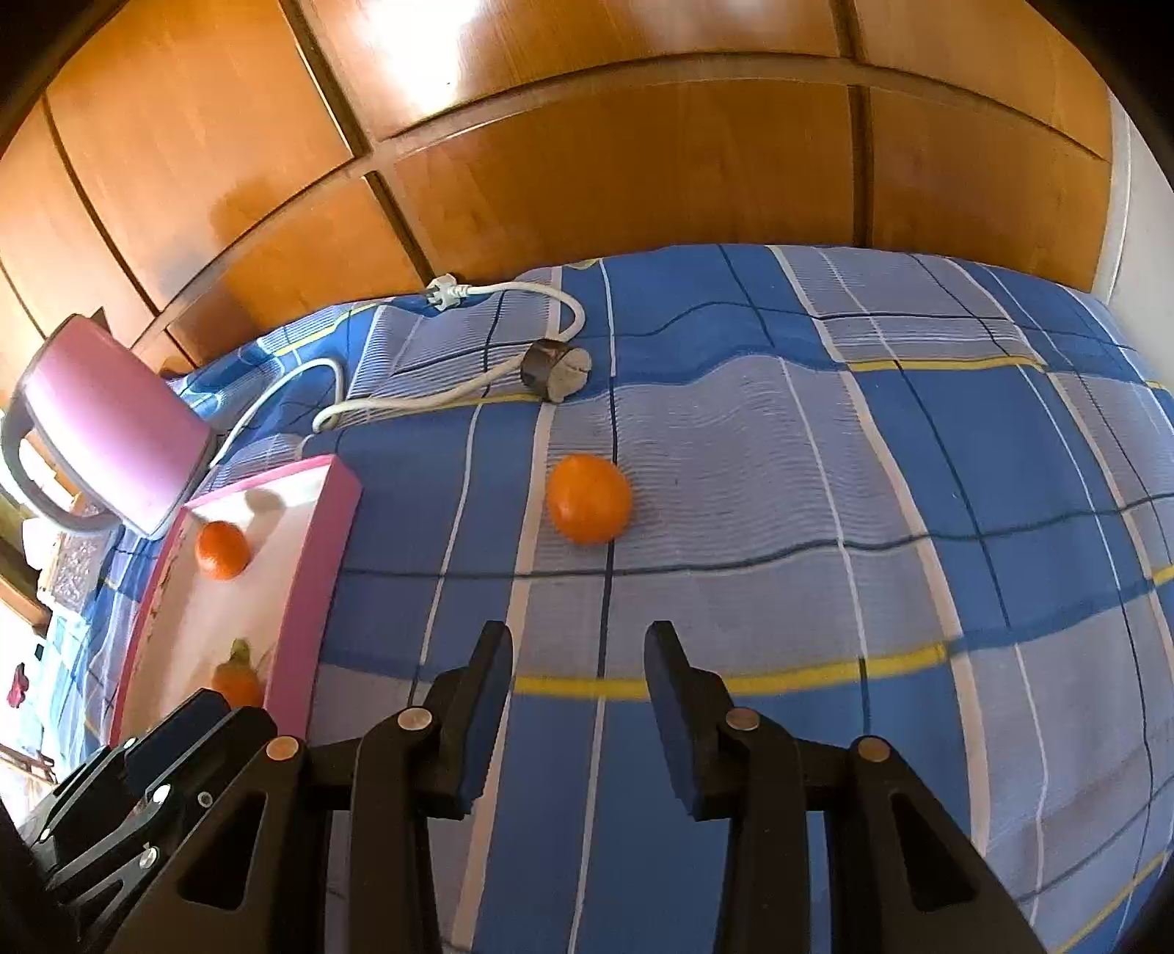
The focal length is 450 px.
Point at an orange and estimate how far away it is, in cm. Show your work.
Pixel: (588, 494)
Edge pixels: (588, 455), (588, 544)
Span in pixels = 544 - 455 = 89 px
Actual span ≈ 3.5 cm
Depth = focal length * actual span / span in pixels = 450 * 3.5 / 89 = 17.7 cm
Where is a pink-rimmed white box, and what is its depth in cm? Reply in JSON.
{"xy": [295, 511], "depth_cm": 24.8}
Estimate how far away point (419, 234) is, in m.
0.32
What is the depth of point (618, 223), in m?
0.31
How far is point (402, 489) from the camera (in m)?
0.23
